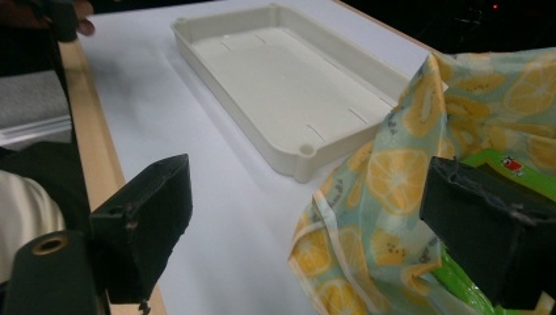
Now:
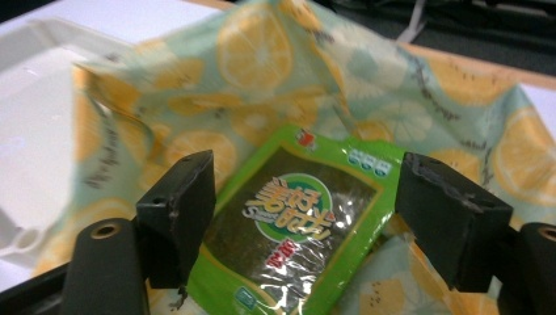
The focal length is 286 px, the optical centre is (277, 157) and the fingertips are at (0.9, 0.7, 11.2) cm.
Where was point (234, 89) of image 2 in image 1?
[497, 106]
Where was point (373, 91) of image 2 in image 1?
out of view
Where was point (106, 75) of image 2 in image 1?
[446, 65]
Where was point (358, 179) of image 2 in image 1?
out of view
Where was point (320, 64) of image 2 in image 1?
out of view
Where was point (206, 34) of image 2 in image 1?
[517, 62]
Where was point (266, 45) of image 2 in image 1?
[549, 83]
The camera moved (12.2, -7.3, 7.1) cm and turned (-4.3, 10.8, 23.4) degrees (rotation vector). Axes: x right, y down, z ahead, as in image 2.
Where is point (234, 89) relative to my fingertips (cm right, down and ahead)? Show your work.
In image 1: (497, 106)
Lens distortion: small
Without the rotation = (497, 106) rotated by (4.3, -10.8, -23.4) degrees = (389, 24)
Shift in x = 389 - 234 = 155 px
Pixels from centre = 389 - 277 = 112 px
Depth = (focal length * move right - pixels from centre * move ahead) / shift = (286 * 12.2 - 112 * 7.1) / 155 = (3489.2 - 795.2) / 155 = 2694 / 155 = 17.4 cm
Right of the camera = (x - centre x) * depth / focal length = (234 - 277) * 17.4 / 286 = -2.6 cm
Down from the camera = (y - centre y) * depth / focal length = (89 - 157) * 17.4 / 286 = -4.1 cm
From the fingertips = (right, down, depth) - fingertips = (-2.6, -4.1, 17.4) - (0.9, 0.7, 11.2) = (-3.5, -4.8, 6.2) cm
Between the fingers? no
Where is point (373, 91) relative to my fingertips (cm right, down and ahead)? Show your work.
In image 1: out of view, so can't triangulate
Depth by eye: about 16.0 cm
Right of the camera = (x - centre x) * depth / focal length = (373 - 277) * 16.0 / 286 = 5.4 cm
Down from the camera = (y - centre y) * depth / focal length = (91 - 157) * 16.0 / 286 = -3.7 cm
From the fingertips = (right, down, depth) - fingertips = (5.4, -3.7, 16.0) - (0.9, 0.7, 11.2) = (4.5, -4.4, 4.8) cm
Between the fingers? no
